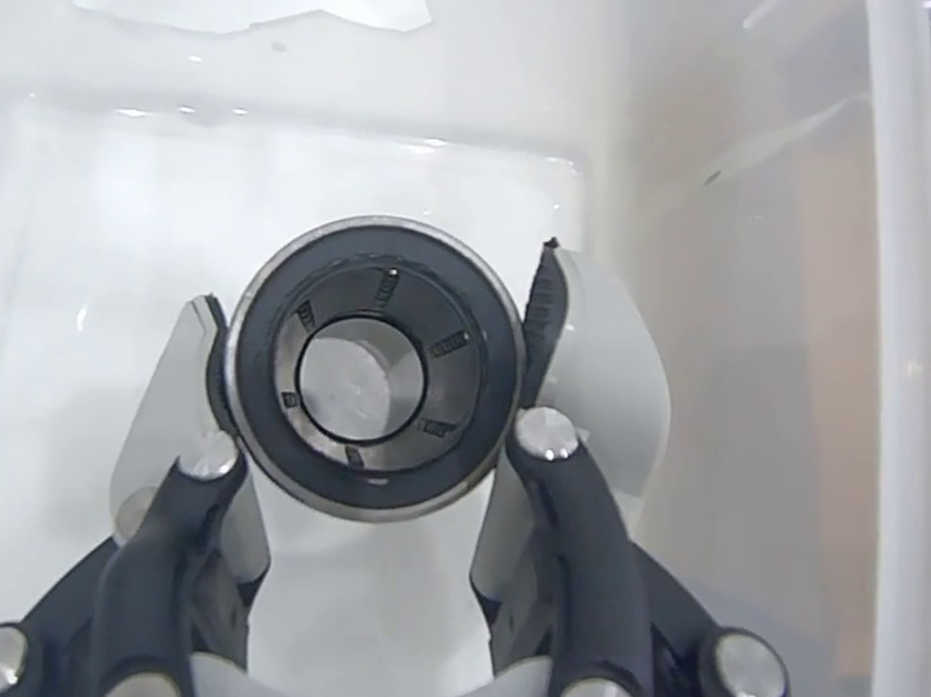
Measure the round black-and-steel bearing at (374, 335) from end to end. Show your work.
Physical size ≈ 5.2 cm
Opposite edges: (367, 520), (380, 217)
Size in the image = √((380 - 367)² + (520 - 217)²) = 303 px
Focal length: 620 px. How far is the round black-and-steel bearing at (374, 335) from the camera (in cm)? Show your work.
Depth = focal length · physical size / size in the image = 620 · 5.2 / 303 = 10.6 cm
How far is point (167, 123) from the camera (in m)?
0.178
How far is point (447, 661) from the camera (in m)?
0.163
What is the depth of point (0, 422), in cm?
16.0
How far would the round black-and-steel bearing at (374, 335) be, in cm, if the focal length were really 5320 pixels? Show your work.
Depth = focal length · physical size / size in the image = 5320 · 5.2 / 303 = 91.3 cm
